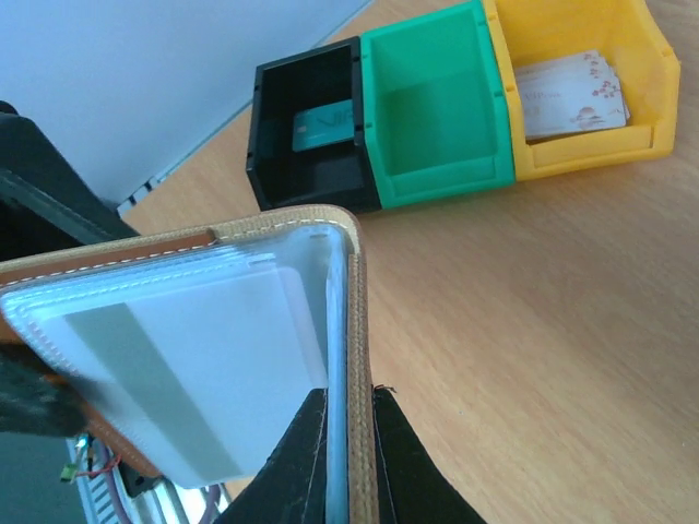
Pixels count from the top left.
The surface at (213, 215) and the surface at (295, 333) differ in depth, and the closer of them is the surface at (295, 333).
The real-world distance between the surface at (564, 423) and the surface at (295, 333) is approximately 28.7 centimetres.
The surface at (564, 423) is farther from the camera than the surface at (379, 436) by 24.4 centimetres.
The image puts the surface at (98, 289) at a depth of 9.6 centimetres.
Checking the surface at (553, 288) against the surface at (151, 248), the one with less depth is the surface at (151, 248).
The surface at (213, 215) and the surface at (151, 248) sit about 44.4 centimetres from each other.
